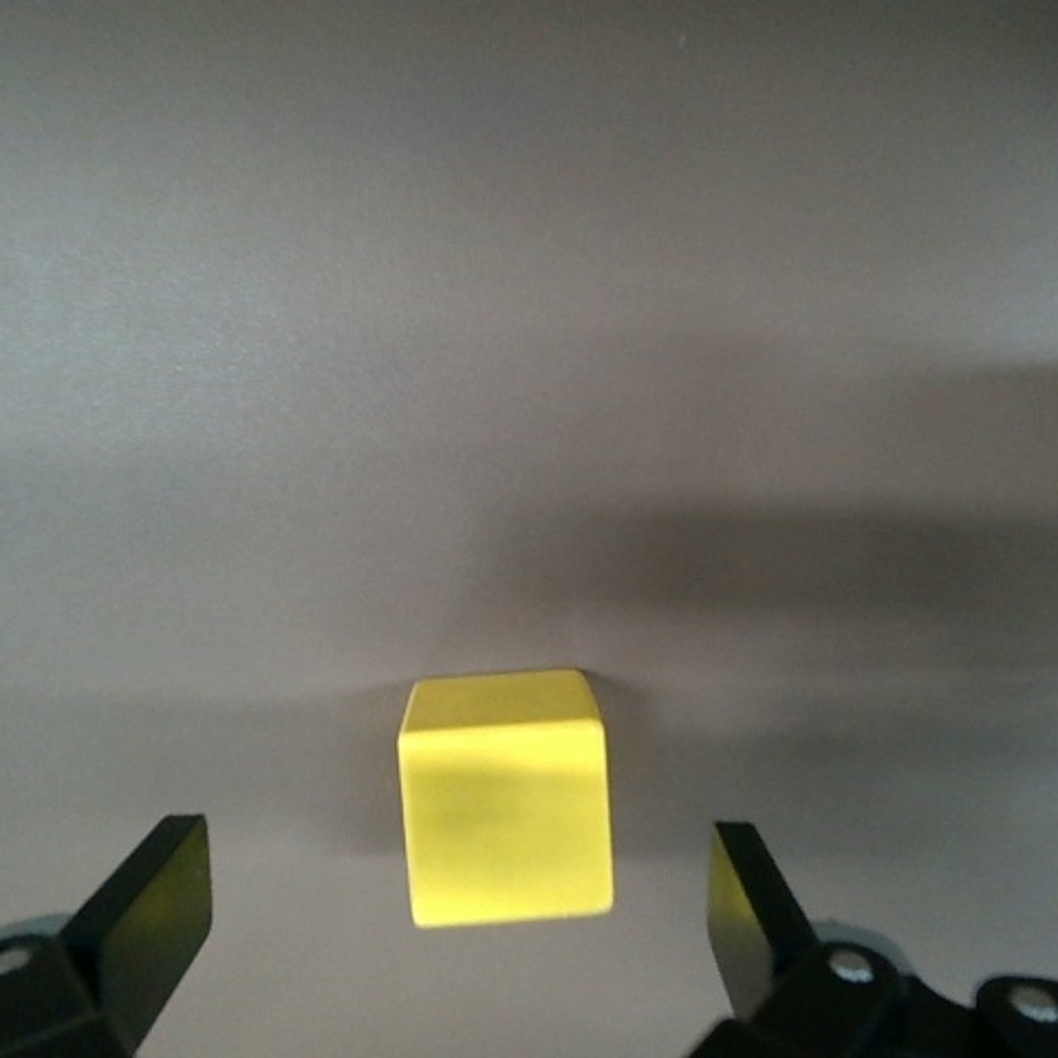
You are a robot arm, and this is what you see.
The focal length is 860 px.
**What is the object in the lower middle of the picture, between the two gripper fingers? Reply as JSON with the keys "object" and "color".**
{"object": "block", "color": "yellow"}

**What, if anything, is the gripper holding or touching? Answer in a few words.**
Nothing, the jaws are open

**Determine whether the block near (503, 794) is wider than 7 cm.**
no

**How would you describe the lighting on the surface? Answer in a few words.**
Dim and uneven, with soft shadows

